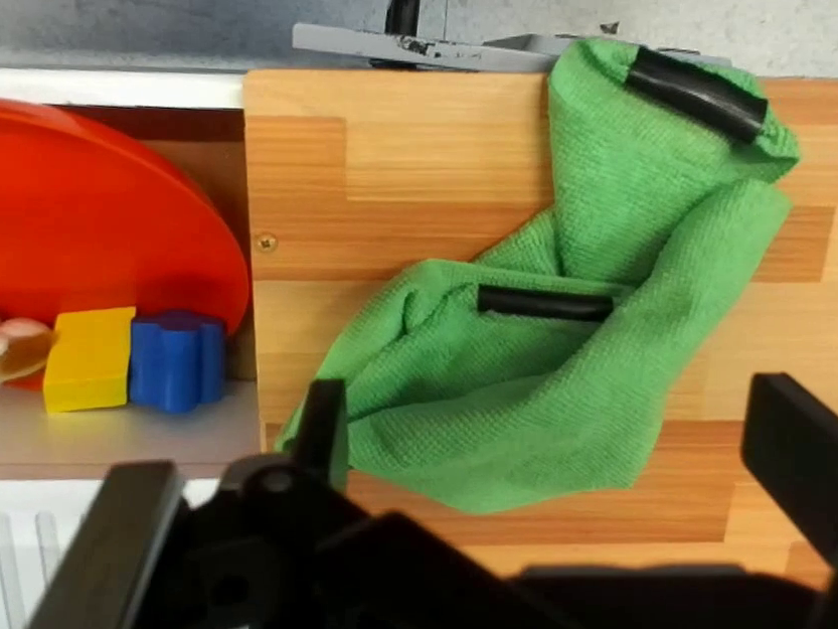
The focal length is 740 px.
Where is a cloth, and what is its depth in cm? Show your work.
Position in the image: (636, 222)
Edge pixels: (434, 500), (685, 61)
Size in pixels = √((685 − 434)² + (500 − 61)²) = 506 px
Real size ≈ 18.2 cm
Depth = focal length × real size / size in pixels = 740 × 18.2 / 506 = 26.6 cm
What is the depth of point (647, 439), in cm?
26.7
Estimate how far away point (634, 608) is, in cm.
8.7
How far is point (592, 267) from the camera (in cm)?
27.5
